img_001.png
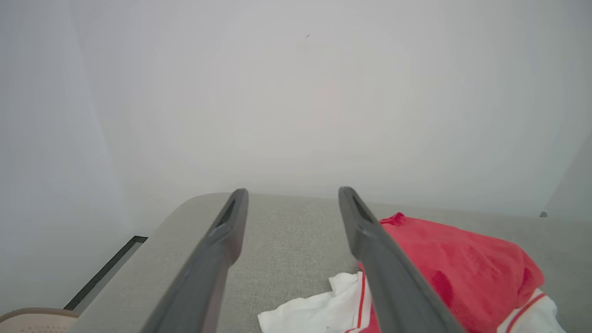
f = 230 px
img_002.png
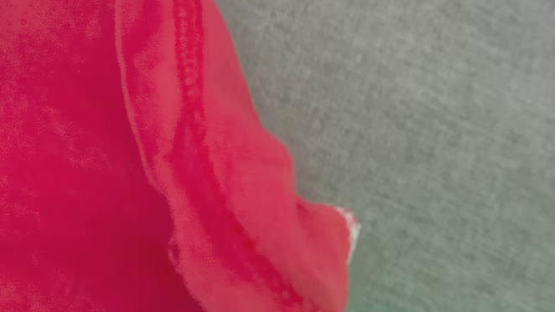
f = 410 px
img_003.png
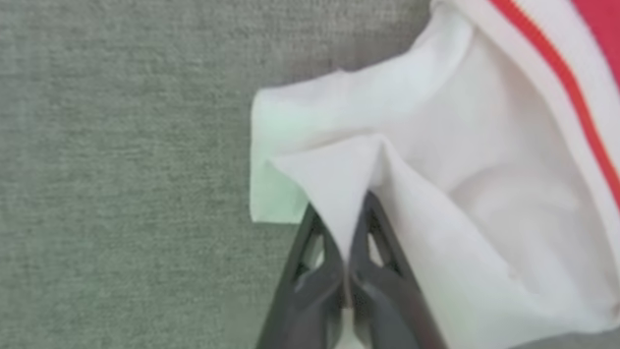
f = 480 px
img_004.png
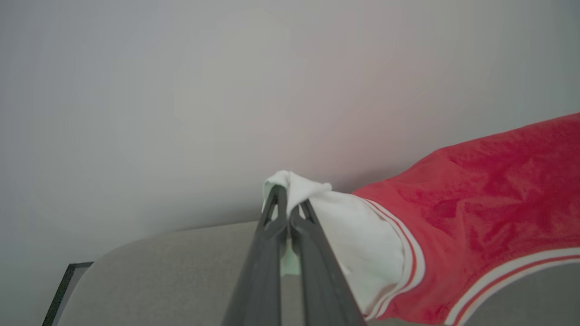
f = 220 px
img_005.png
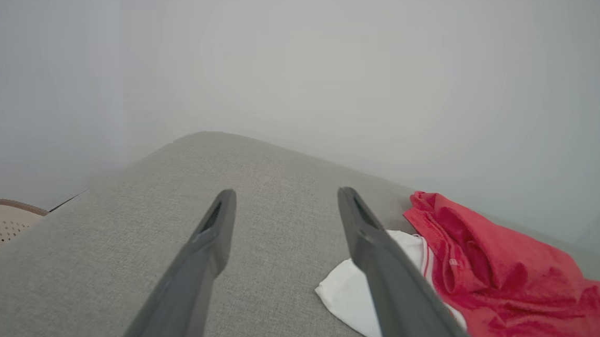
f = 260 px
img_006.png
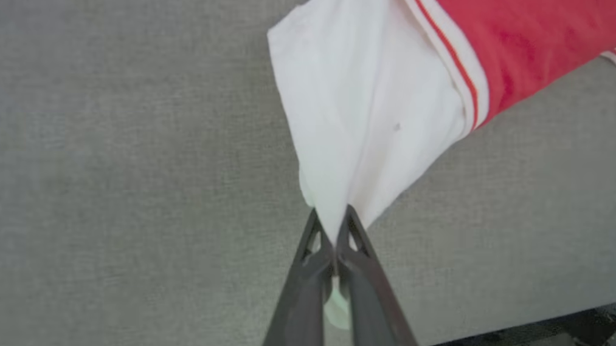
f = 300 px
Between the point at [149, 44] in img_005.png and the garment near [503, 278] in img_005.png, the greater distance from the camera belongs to the point at [149, 44] in img_005.png.
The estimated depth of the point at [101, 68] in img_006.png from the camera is 15.8 cm.
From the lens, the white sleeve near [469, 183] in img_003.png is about 10.7 cm away.
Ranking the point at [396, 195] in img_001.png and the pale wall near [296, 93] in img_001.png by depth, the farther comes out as the point at [396, 195] in img_001.png.
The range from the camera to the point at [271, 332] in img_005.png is 21.3 cm.
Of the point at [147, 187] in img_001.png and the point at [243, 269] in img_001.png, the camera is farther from the point at [147, 187] in img_001.png.
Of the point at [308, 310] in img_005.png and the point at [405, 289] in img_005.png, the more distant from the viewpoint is the point at [308, 310] in img_005.png.
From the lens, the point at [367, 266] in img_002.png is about 11.3 cm away.
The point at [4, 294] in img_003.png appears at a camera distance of 11.2 cm.
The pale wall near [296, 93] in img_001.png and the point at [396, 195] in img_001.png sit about 40.6 cm from each other.
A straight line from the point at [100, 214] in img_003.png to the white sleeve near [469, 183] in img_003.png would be 8.1 cm long.
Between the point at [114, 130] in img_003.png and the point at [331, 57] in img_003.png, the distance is 4.8 cm.
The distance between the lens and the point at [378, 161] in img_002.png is 11.6 cm.
